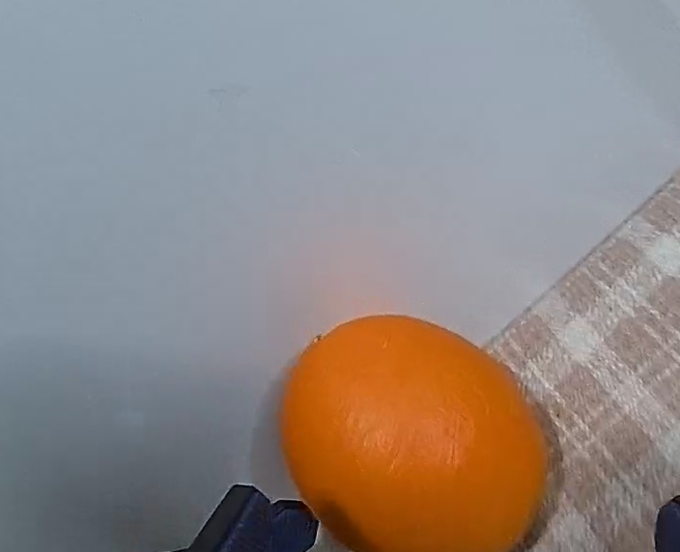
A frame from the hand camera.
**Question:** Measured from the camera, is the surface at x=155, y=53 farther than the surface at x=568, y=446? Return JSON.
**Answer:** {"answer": false}

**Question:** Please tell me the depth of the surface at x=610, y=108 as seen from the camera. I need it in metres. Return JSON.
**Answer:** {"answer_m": 0.160}

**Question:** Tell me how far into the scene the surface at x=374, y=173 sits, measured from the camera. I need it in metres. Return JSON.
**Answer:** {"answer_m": 0.152}

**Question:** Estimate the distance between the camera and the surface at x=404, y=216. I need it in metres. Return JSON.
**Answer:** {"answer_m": 0.162}

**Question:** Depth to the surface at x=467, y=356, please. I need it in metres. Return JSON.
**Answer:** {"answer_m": 0.143}

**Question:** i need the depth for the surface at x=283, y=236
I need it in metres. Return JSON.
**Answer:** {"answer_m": 0.154}

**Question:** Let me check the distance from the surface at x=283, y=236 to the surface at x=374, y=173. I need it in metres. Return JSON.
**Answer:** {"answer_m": 0.028}

